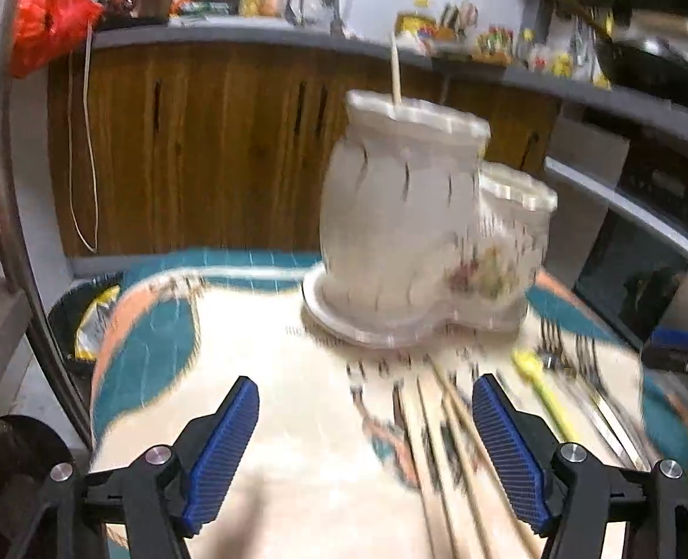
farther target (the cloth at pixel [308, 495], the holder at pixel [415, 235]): holder
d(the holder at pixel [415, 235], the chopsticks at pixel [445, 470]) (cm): 12.4
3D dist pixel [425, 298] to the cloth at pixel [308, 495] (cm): 13.2
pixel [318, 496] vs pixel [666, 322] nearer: pixel [318, 496]
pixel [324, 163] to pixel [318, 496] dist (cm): 101.2
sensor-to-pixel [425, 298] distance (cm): 21.8
